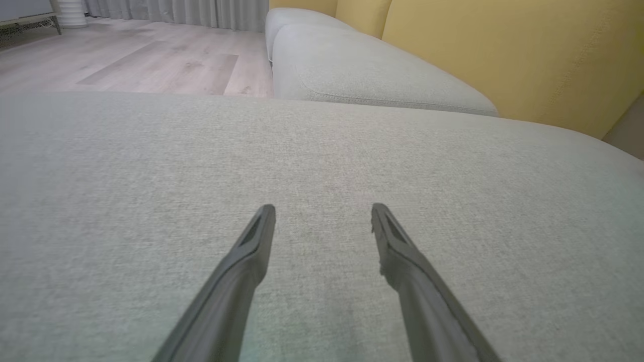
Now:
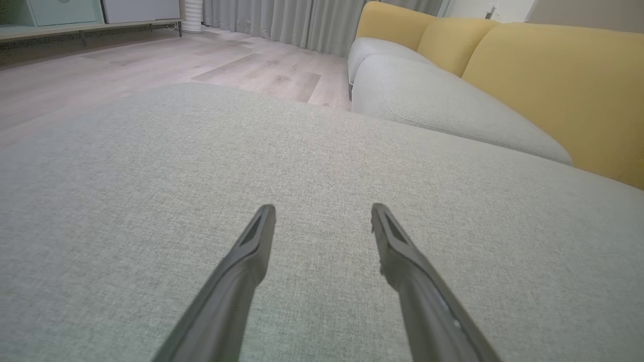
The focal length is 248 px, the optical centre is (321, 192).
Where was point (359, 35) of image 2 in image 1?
[272, 6]
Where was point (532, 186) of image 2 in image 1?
[462, 157]
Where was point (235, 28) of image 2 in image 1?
[130, 15]
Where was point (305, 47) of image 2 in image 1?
[216, 26]
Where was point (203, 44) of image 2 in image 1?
[89, 39]
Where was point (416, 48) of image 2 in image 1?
[334, 13]
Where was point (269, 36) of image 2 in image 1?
[173, 19]
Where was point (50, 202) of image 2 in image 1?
out of view
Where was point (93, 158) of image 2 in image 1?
out of view
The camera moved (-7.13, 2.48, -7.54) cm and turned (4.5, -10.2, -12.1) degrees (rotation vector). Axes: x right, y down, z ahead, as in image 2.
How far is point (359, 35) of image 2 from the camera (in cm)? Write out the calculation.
Same point in image 1: (272, 6)
Lens distortion: small
Without the rotation = (272, 6) rotated by (-4.5, 10.2, 12.1) degrees = (353, 34)
Parallax in x = 353 − 359 = -6 px, too small to triangulate
Depth ≈ 246.7 cm
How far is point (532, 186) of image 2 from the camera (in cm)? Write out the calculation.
Same point in image 1: (462, 157)
Lens distortion: small
Without the rotation = (462, 157) rotated by (-4.5, 10.2, 12.1) degrees = (530, 212)
Parallax in y = 212 − 186 = 26 px
Pixels from centre = 212 − 192 = 20 px
Depth = (focal length × move down − pixels from centre × move ahead) / parallax = (248 × 2.48 − 20 × (-7.54)) / 26 = (615.04 − (-150.8)) / 26 = 765.84 / 26 = 29.5 cm
